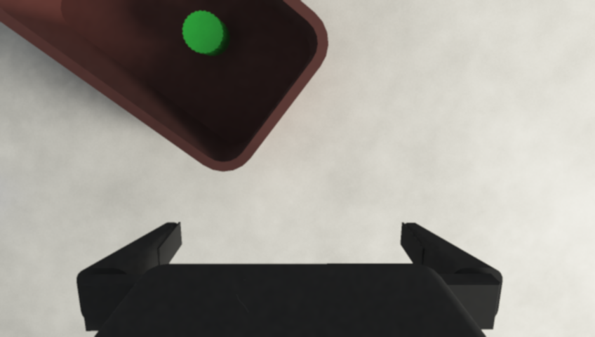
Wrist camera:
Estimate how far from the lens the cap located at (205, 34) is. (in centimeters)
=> 19.8 centimetres
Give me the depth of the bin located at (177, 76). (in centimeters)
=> 22.9 centimetres
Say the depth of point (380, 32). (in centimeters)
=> 22.9 centimetres
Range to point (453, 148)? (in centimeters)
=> 24.9 centimetres
